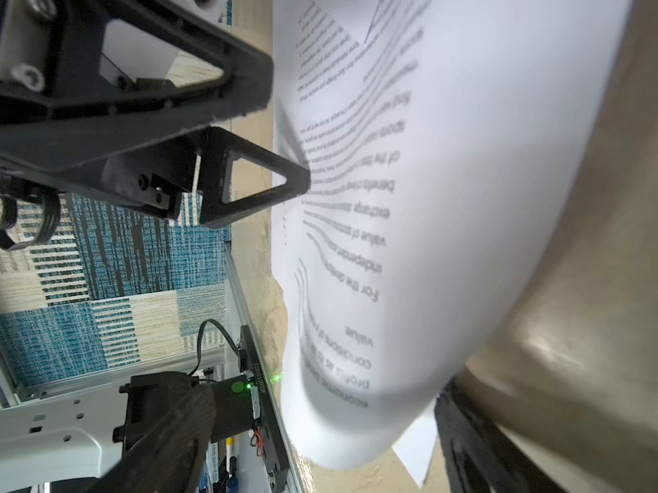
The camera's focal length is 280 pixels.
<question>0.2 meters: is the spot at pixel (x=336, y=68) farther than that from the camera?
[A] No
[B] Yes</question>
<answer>[A]</answer>
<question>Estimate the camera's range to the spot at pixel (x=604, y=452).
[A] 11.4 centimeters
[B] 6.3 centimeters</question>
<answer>[B]</answer>
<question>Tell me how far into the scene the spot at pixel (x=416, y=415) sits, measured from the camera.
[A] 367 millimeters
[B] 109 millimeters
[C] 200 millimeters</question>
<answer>[B]</answer>
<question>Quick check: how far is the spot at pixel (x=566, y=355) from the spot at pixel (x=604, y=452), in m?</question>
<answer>0.020 meters</answer>
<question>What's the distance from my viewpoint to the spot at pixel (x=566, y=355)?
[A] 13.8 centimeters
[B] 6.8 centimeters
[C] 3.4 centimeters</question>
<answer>[B]</answer>
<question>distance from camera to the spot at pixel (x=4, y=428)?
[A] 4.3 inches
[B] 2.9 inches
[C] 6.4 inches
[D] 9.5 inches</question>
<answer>[D]</answer>
